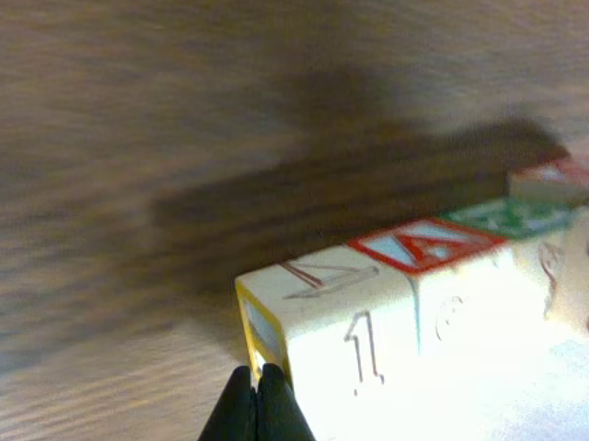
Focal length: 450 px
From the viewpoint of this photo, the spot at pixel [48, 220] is 9.1 centimetres away.
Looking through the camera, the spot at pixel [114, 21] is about 9.0 centimetres away.
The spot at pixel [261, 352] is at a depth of 10.6 centimetres.
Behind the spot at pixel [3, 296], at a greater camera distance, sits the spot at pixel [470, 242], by 2.4 centimetres.
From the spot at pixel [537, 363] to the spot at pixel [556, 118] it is 8.9 centimetres.
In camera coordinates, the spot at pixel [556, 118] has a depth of 14.9 centimetres.
